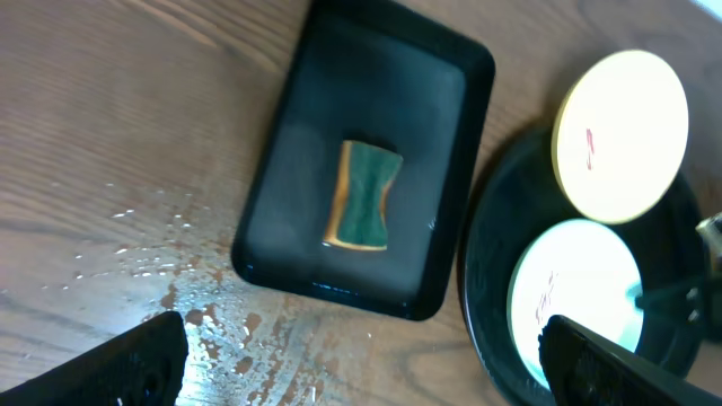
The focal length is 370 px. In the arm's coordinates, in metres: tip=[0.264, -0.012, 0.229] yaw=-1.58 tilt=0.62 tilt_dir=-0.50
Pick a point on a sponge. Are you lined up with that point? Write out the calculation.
Sponge: pixel (369, 165)
Spot straight below the gripper: (275, 262)
Error right in the image ≈ 0.074 m
Error up in the image ≈ 0.085 m
Image right, in the arm's axes = (cos(yaw), sin(yaw)) = (cos(-1.58), sin(-1.58)) = (-0.009, -1.000)
Image up, in the arm's axes = (-sin(yaw), cos(yaw)) = (1.000, -0.009)
Move = error right * image right + error up * image up = 0.074 * (-0.009, -1.000) + 0.085 * (1.000, -0.009) = (0.084, -0.075) m
Goal = tip + move = (0.264, -0.012) + (0.084, -0.075) = (0.348, -0.087) m
Distance to move = sqrt(0.084^2 + (-0.075)^2) = 0.113 m
Lined up (within 0.02 m)? 0.113 >= 0.02, so no
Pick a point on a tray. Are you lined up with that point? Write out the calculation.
Tray: pixel (387, 89)
Spot straight below the gripper: (275, 262)
Error right in the image ≈ 0.102 m
Error up in the image ≈ 0.167 m
Image right, in the arm's axes = (cos(yaw), sin(yaw)) = (cos(-1.58), sin(-1.58)) = (-0.009, -1.000)
Image up, in the arm's axes = (-sin(yaw), cos(yaw)) = (1.000, -0.009)
Move = error right * image right + error up * image up = 0.102 * (-0.009, -1.000) + 0.167 * (1.000, -0.009) = (0.166, -0.104) m
Goal = tip + move = (0.264, -0.012) + (0.166, -0.104) = (0.430, -0.116) m
Distance to move = sqrt(0.166^2 + (-0.104)^2) = 0.196 m
Lined up (within 0.02 m)? 0.196 >= 0.02, so no
